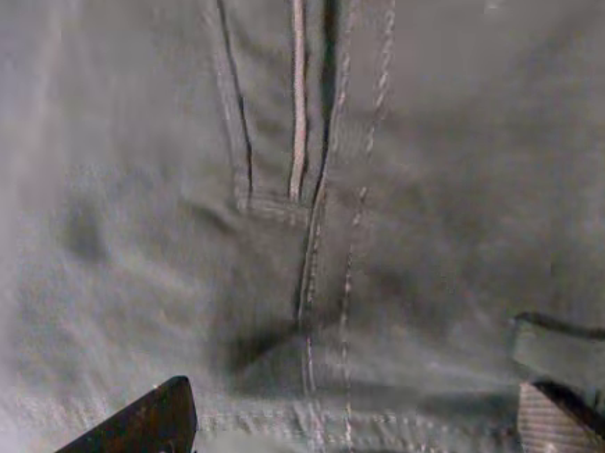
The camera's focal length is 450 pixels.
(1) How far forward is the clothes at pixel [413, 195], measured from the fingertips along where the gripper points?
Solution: 0.022 meters
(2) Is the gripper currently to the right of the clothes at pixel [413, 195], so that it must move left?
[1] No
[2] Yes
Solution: 1
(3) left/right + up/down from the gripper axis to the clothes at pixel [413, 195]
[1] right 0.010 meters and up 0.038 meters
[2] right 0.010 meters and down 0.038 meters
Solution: 1
